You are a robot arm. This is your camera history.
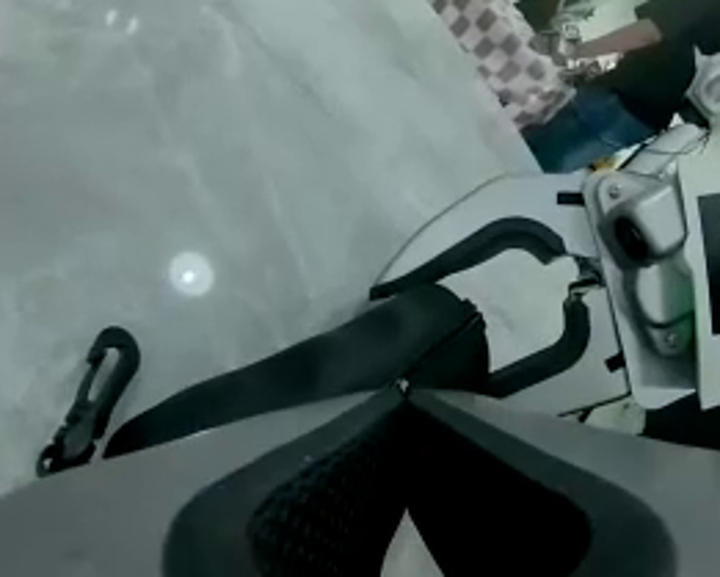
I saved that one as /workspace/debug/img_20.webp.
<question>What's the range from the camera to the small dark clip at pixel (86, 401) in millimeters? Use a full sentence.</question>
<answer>The distance between the lens and the small dark clip at pixel (86, 401) is 127mm.</answer>
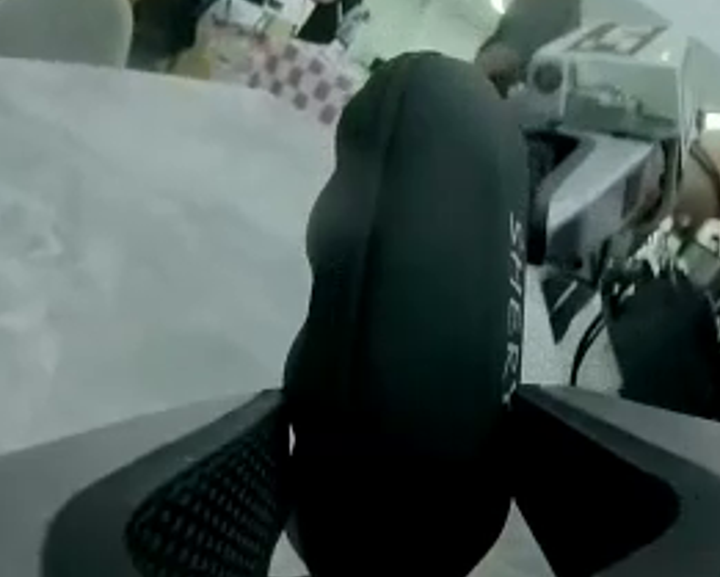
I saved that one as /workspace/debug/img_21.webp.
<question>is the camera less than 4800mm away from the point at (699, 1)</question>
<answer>Yes</answer>
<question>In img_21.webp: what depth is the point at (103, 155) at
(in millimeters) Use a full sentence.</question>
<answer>The distance from the camera to the point at (103, 155) is 326mm.</answer>
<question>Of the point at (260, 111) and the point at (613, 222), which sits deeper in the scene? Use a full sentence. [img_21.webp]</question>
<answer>In terms of distance to the camera, between the point at (260, 111) and the point at (613, 222) the larger belongs to the point at (260, 111).</answer>
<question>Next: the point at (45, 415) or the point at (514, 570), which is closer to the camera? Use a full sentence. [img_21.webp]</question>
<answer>Comparing the point at (45, 415) and the point at (514, 570), the smaller distance from the camera belongs to the point at (45, 415).</answer>
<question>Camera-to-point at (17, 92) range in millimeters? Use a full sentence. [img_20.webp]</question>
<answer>The depth at the point at (17, 92) is 135mm.</answer>
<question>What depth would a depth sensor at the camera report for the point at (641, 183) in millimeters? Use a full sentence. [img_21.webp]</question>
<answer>The point at (641, 183) sits 160mm from the camera.</answer>
